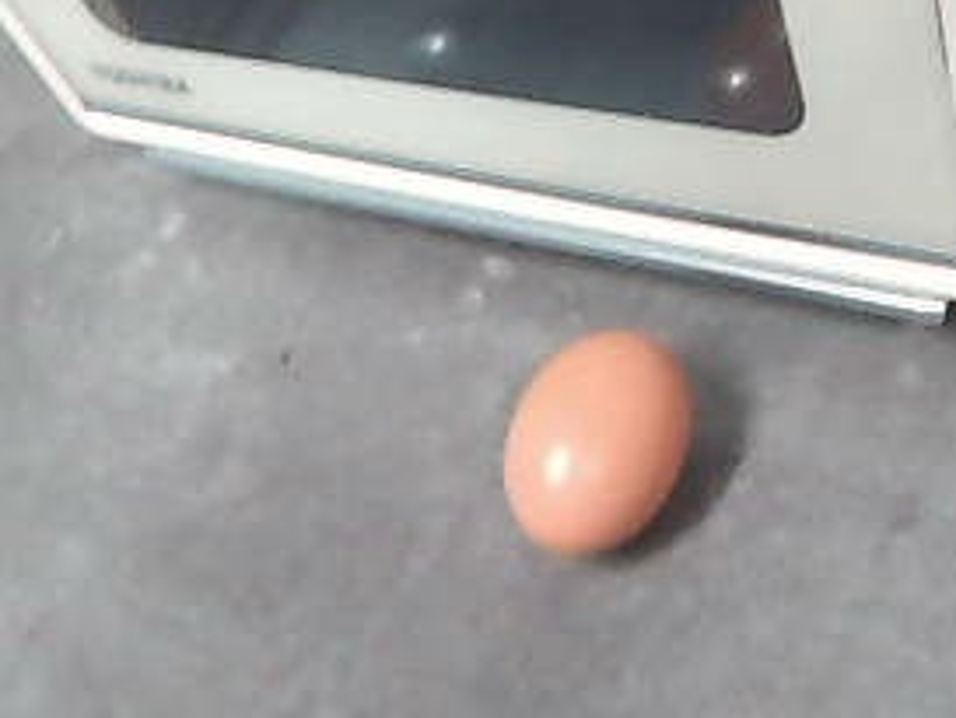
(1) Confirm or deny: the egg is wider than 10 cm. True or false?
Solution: False.
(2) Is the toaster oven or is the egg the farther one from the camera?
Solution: The egg.
